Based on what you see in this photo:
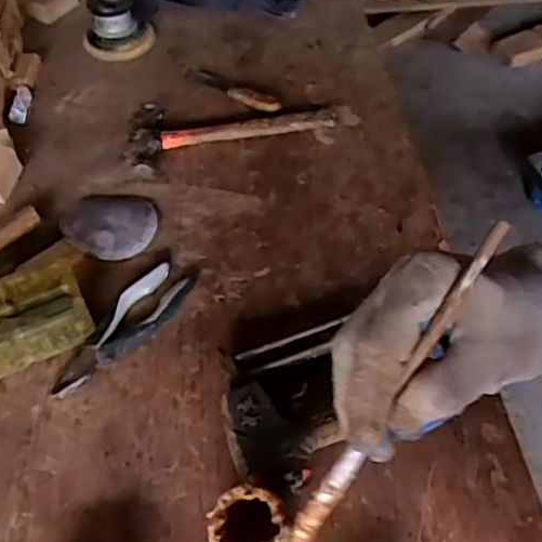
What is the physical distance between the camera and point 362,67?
101.5 cm

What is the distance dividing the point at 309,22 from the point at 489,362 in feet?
2.88

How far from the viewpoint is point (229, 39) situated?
1106 millimetres

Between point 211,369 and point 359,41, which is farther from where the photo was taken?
point 359,41

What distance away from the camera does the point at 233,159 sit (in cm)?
91.7

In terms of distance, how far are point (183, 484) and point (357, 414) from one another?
14.52 inches

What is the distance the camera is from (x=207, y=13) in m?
1.11

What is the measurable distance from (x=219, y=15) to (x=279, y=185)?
1.349ft

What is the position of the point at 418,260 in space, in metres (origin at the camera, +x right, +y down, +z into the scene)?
(0.077, -0.006, 0.341)

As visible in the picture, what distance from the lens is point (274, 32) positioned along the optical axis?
1084 millimetres

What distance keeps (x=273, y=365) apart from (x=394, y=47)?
1.76m

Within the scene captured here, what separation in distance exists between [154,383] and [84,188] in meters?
0.31

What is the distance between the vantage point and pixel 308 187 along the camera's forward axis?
2.818 feet

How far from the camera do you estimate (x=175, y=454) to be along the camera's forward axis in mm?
664

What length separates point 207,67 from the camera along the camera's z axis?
103.5 centimetres

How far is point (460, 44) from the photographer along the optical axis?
2.17 meters

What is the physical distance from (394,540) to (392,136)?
1.808ft

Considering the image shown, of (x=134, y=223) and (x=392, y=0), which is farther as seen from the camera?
(x=392, y=0)

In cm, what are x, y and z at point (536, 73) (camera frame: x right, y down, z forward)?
(87.3, -65.2, 212.9)

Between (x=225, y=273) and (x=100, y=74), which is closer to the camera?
(x=225, y=273)

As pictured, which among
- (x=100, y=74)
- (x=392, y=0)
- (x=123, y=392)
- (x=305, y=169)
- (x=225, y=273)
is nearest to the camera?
(x=123, y=392)

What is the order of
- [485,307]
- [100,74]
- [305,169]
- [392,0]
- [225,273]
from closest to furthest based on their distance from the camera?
[485,307] → [225,273] → [305,169] → [100,74] → [392,0]

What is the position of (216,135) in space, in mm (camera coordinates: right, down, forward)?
(-76, -191, 919)
